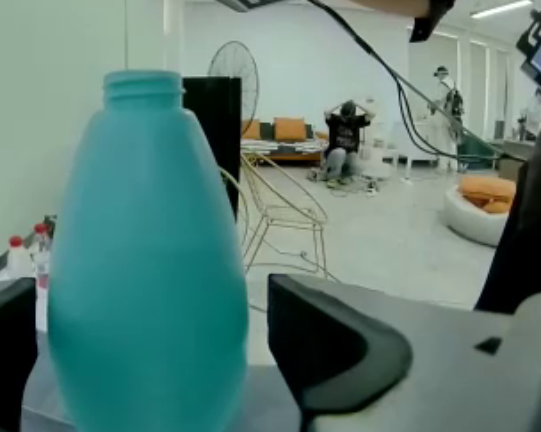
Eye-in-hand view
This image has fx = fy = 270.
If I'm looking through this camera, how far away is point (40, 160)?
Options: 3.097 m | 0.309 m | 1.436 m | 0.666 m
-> 0.666 m
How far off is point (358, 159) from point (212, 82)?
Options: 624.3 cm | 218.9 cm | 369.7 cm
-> 369.7 cm
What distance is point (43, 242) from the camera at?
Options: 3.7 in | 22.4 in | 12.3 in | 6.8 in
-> 22.4 in
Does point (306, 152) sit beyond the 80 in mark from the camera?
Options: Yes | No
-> Yes
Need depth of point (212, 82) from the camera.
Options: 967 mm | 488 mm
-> 967 mm
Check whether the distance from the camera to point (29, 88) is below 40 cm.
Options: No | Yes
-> No
